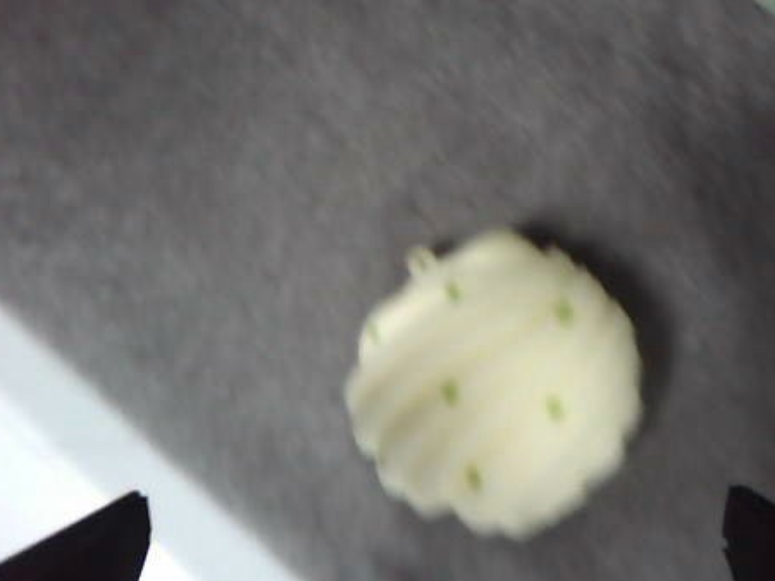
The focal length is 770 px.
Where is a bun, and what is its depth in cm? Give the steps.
Position in the image: (495, 380)
Edge pixels: (360, 334), (632, 433)
Size in the image = √((632 − 360)² + (433 − 334)²) = 289 px
Real size ≈ 5.6 cm
Distance from the camera = focal length × real size / size in the image = 770 × 5.6 / 289 = 14.9 cm
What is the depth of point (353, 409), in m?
0.15
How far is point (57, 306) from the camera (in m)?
0.19
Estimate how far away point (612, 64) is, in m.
0.16
